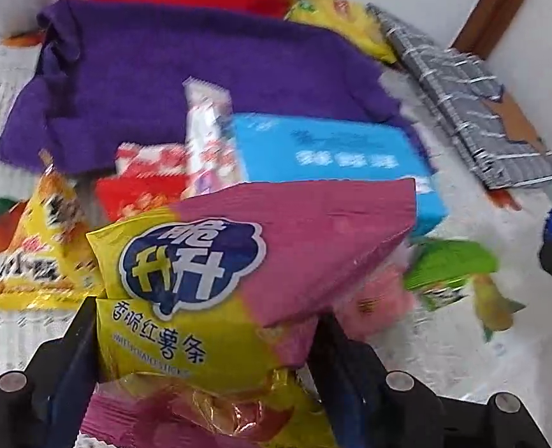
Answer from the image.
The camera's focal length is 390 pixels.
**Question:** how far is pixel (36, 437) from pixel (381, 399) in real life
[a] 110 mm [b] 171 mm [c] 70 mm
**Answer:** [c]

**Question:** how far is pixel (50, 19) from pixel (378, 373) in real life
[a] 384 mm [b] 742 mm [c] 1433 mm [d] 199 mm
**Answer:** [a]

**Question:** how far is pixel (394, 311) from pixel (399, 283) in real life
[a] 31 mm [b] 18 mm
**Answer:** [b]

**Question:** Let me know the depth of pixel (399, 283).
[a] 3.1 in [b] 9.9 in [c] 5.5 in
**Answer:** [b]

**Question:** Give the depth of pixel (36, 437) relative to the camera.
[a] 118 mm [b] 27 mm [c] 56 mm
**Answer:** [c]

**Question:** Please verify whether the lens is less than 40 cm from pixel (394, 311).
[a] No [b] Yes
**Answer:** [b]

